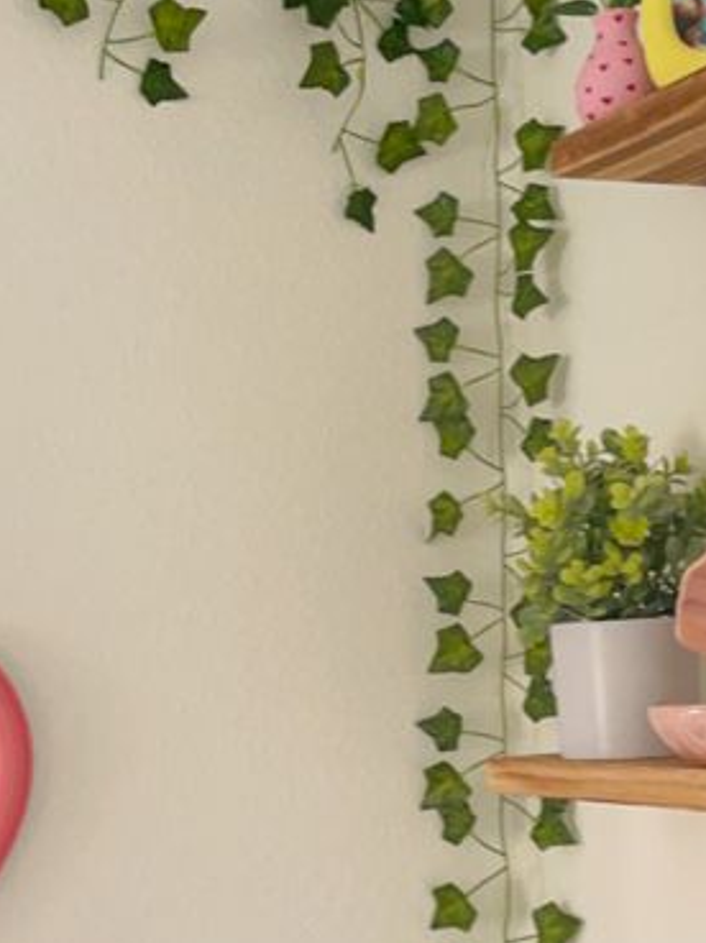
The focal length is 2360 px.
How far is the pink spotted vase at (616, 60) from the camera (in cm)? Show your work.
Opposite edges: (612, 7), (612, 118)
Physical size ≈ 7.2 cm
Size in the image = 118 − 7 = 111 px
Distance from the camera = focal length × physical size / size in the image = 2360 × 7.2 / 111 = 153.1 cm
